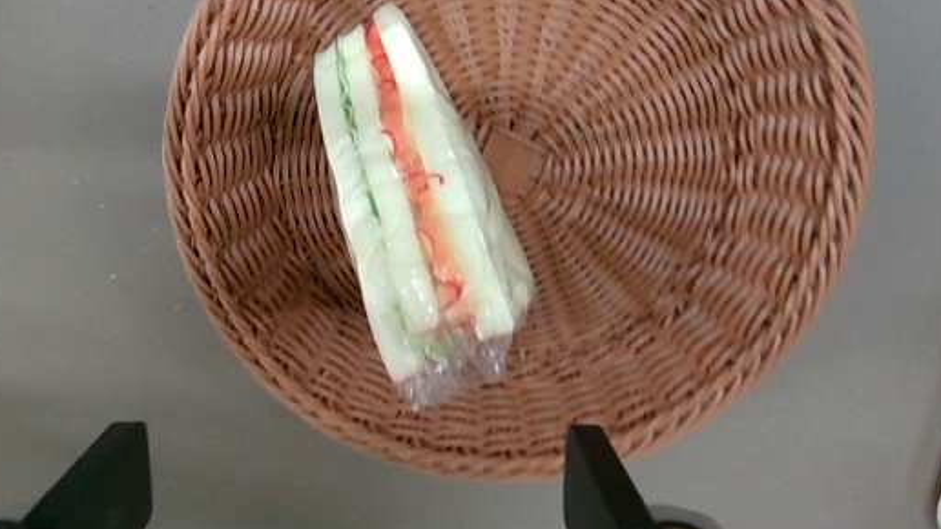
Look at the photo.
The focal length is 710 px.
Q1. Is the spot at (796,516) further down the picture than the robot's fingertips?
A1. yes

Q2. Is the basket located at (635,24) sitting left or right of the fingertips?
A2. right

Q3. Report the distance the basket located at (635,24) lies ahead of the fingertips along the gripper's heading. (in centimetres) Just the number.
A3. 16.8

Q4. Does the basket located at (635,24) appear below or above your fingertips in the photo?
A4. above

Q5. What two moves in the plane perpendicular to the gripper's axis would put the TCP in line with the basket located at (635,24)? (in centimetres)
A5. right: 11.0, then up: 10.7

